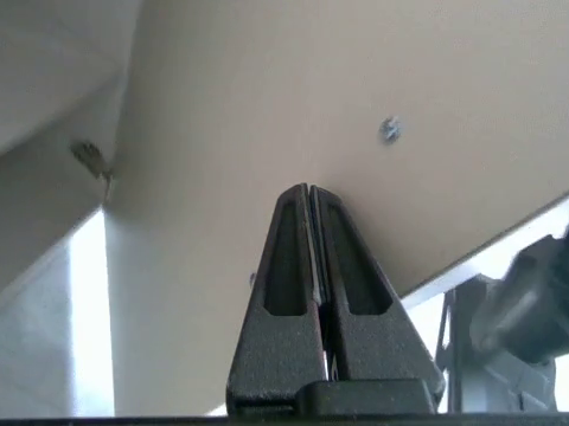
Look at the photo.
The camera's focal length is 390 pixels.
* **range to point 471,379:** 36.9 centimetres
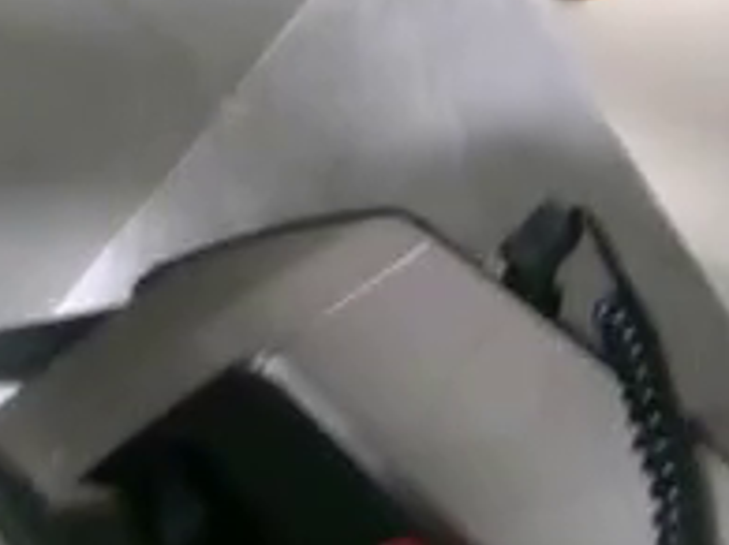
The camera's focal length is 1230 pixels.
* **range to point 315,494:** 69.6 centimetres
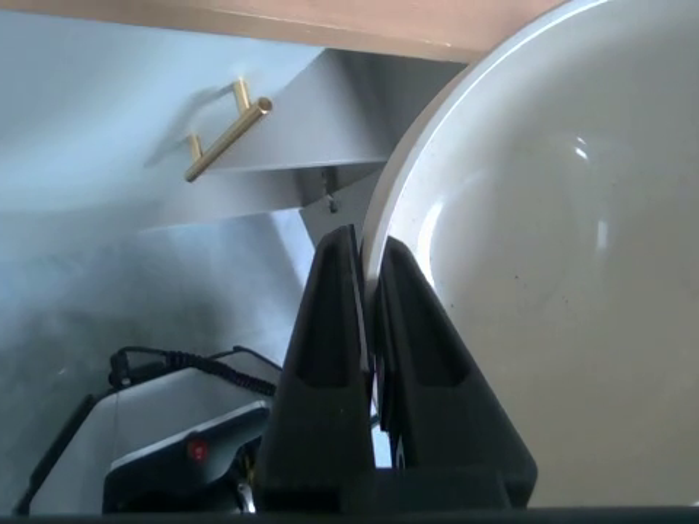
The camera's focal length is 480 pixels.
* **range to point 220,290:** 101.6 centimetres
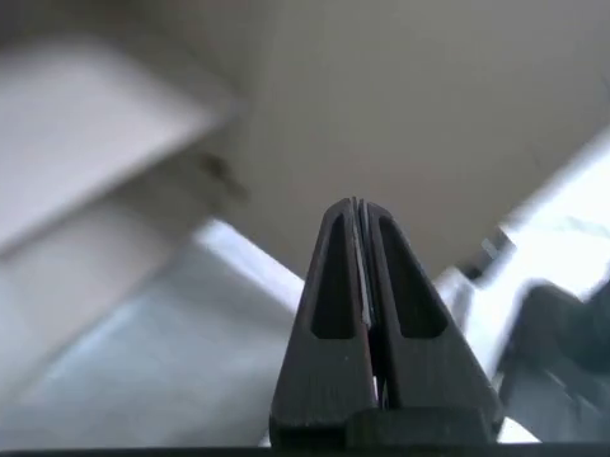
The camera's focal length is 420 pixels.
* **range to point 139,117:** 49.9 centimetres
